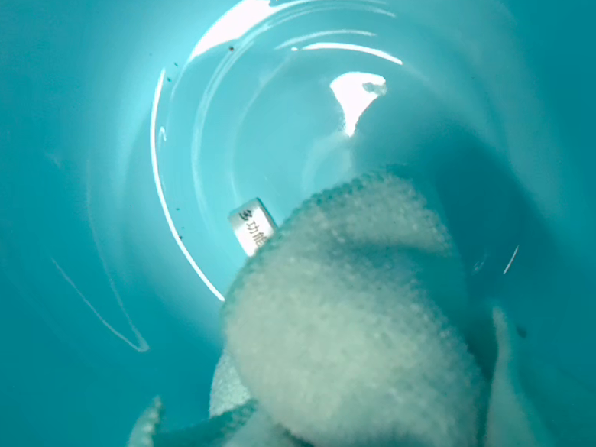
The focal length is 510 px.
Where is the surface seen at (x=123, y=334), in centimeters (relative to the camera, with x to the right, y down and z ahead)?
(-4.6, 2.9, 16.0)

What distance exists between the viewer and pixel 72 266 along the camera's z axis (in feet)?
0.518

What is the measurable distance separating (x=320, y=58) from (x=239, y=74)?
2.3cm

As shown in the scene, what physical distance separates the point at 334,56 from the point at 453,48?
3.3 cm

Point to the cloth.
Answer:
(351, 377)

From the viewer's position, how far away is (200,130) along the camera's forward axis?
0.156m

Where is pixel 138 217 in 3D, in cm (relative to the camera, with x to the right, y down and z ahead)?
(-4.2, -0.1, 16.1)

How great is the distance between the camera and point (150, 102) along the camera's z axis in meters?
0.153

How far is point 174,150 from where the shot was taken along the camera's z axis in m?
0.158

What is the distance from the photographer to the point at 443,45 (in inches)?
4.76

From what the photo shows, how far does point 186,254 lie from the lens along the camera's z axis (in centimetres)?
16.4

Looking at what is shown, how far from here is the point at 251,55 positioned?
147mm

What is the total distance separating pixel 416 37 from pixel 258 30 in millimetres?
42

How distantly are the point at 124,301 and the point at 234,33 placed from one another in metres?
0.075

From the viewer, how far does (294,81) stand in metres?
0.146
